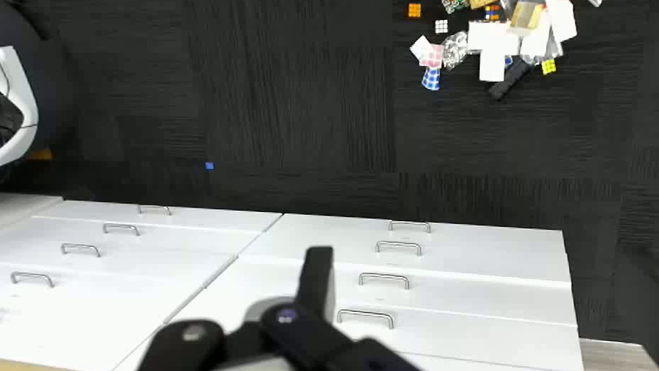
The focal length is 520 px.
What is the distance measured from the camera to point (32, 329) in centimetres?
107.0

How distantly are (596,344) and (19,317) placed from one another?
148.9cm

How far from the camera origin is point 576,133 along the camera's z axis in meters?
1.327

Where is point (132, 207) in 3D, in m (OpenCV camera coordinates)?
(-0.626, 0.072, 1.742)

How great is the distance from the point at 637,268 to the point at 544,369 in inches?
30.21

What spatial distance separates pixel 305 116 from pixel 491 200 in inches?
23.38

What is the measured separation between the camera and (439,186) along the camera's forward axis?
1.504 m

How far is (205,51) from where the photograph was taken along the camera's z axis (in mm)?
1600

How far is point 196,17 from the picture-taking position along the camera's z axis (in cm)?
156.9

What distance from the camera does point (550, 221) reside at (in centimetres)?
142.4

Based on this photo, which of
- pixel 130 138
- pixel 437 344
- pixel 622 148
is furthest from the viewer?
pixel 130 138

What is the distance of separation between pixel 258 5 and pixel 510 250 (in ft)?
3.098

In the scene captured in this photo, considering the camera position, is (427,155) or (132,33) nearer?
(427,155)

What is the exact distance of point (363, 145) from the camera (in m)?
1.538

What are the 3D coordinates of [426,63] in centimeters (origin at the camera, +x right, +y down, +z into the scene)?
(26.0, -32.4, 139.1)

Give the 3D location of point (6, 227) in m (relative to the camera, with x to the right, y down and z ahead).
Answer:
(-0.942, 0.128, 1.630)

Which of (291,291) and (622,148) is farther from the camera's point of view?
(622,148)

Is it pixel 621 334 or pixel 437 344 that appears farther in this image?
pixel 621 334

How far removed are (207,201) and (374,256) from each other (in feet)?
2.444

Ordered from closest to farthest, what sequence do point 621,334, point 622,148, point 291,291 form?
point 291,291
point 622,148
point 621,334

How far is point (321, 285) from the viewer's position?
0.431ft

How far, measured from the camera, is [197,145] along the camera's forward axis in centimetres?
172.8

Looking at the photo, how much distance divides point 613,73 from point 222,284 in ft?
3.503
